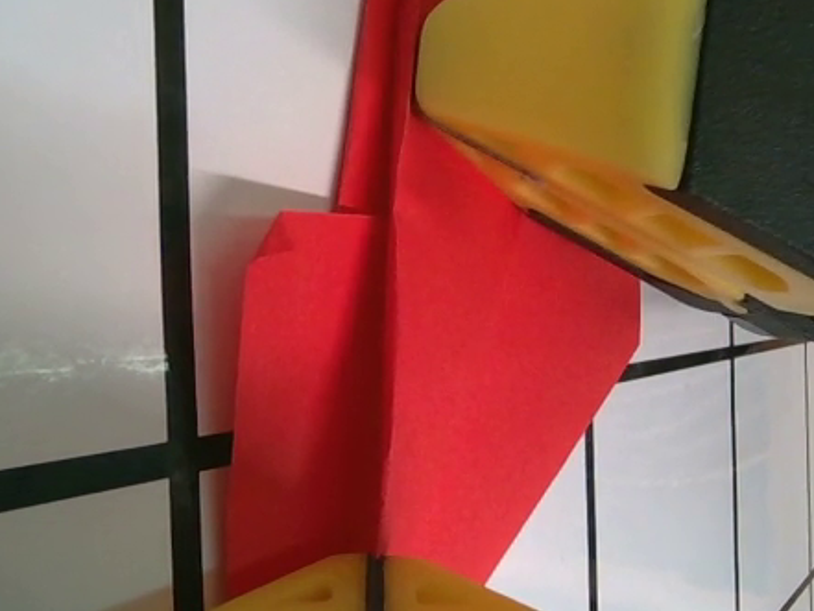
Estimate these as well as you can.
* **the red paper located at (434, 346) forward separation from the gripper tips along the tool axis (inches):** 1.2
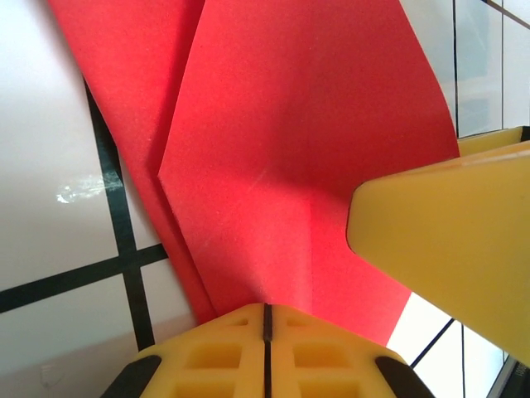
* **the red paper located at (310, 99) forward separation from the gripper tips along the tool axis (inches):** 1.5
